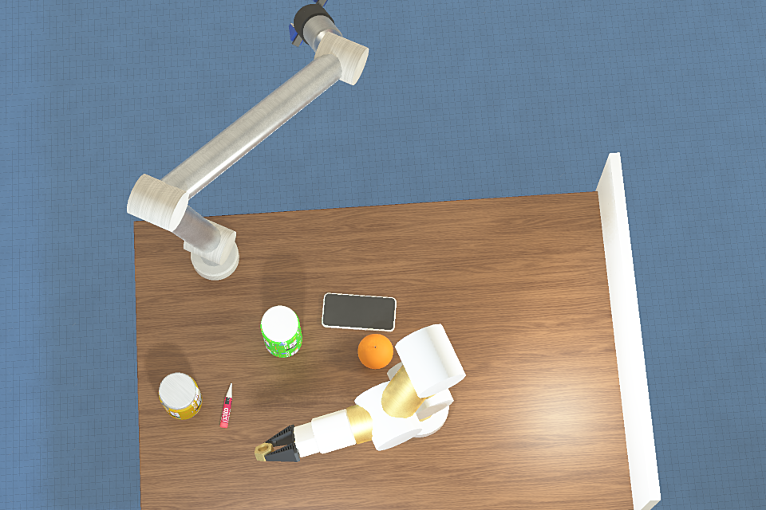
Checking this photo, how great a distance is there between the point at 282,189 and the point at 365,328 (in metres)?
1.023

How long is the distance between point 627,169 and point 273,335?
143.8cm

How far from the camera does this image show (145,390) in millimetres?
3279

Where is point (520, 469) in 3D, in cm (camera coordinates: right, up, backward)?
(27.1, -42.4, -323.2)

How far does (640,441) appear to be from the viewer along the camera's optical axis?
10.117 ft

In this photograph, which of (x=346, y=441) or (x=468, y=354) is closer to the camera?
(x=346, y=441)

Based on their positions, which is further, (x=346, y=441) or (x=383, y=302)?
(x=383, y=302)

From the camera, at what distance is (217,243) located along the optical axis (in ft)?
10.470

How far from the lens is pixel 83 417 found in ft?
13.376

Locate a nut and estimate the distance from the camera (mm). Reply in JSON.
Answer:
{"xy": [263, 451], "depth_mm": 3000}

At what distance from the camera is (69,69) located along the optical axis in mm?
4353

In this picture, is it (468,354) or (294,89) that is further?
(468,354)

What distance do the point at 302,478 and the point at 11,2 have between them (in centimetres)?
183.3

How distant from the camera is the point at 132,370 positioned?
4112mm

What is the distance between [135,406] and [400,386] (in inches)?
52.57

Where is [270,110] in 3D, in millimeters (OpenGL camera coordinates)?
(-197, 254, -2882)

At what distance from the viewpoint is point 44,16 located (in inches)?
173.18

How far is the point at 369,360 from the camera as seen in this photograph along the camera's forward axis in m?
3.241
